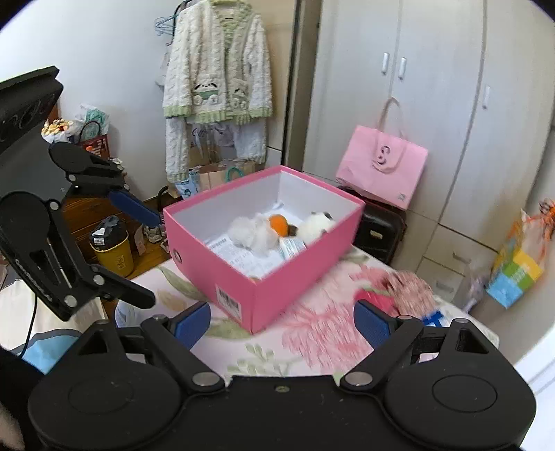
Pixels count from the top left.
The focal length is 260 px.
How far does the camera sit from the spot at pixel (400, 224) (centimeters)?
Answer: Close to 92.0 centimeters.
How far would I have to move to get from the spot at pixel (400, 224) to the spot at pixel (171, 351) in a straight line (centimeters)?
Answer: roughly 99.1 centimeters
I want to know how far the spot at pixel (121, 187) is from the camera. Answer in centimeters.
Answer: Maybe 19.3 centimeters.
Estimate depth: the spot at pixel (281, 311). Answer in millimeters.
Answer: The depth is 371 millimeters.
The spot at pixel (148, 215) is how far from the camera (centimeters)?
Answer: Maybe 21.4 centimeters.
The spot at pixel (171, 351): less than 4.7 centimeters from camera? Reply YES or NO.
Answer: NO
